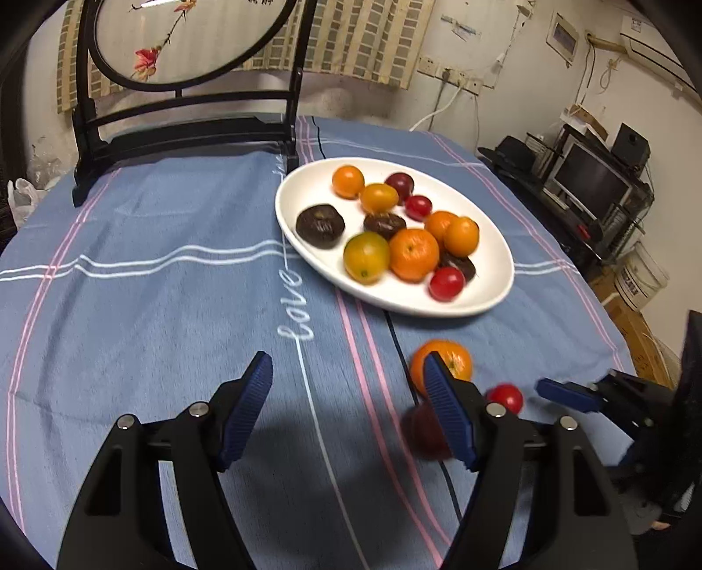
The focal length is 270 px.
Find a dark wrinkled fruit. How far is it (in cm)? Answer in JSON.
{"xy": [320, 224], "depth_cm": 22.2}
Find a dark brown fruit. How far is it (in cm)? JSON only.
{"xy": [447, 260], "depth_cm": 22.9}
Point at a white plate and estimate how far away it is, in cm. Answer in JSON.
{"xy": [308, 187], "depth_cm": 28.2}
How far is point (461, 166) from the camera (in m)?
0.497
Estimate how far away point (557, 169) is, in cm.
103.9
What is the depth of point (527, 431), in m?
0.062
